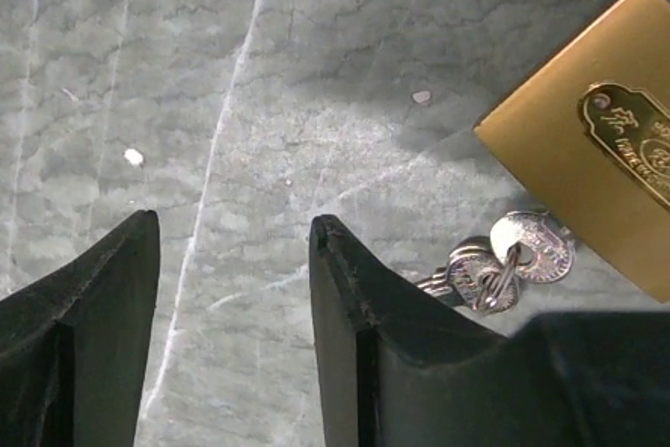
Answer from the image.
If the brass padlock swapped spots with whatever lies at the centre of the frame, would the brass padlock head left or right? left
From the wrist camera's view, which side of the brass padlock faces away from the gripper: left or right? right
